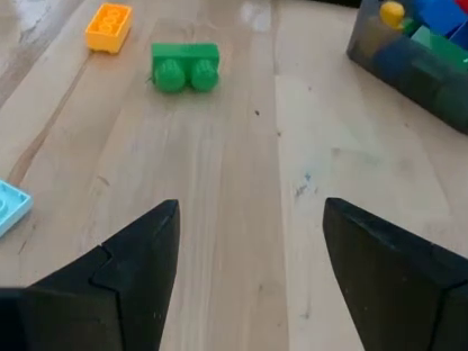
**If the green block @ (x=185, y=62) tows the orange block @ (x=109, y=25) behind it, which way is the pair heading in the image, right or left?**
right

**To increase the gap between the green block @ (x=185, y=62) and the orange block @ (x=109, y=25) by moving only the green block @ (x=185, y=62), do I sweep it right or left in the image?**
right

